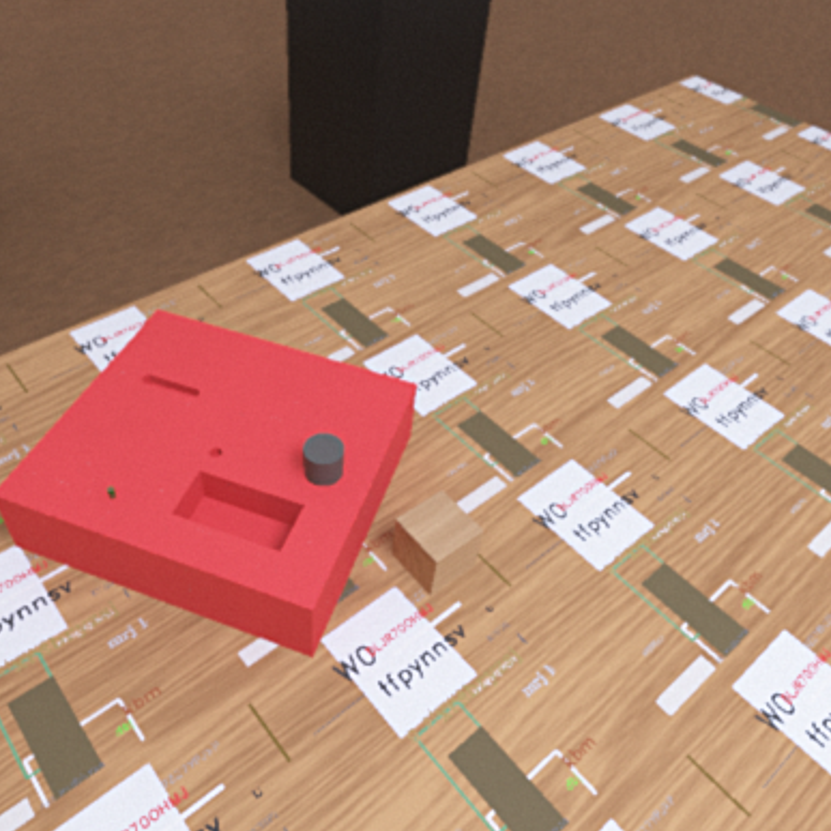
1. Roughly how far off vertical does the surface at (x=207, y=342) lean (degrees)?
90°.
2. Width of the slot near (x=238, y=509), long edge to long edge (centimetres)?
3.5 centimeters.
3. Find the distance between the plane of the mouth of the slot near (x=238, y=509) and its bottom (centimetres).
2.6 centimeters.
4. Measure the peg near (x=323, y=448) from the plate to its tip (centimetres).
2.1 centimeters.
